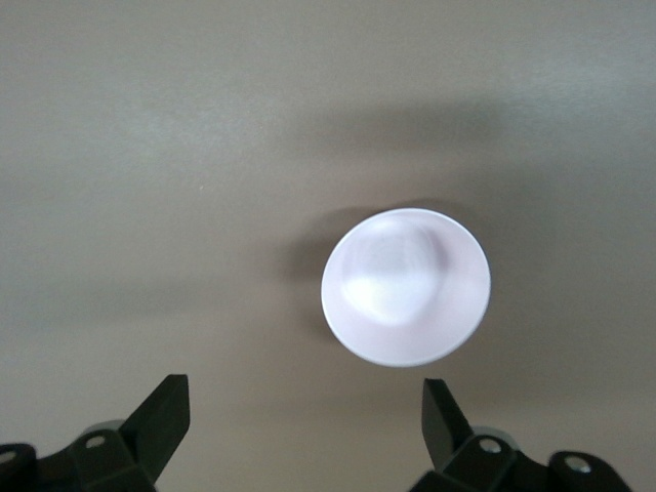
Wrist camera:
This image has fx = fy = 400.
open gripper how much for the white bowl?
=> about 4.7 in
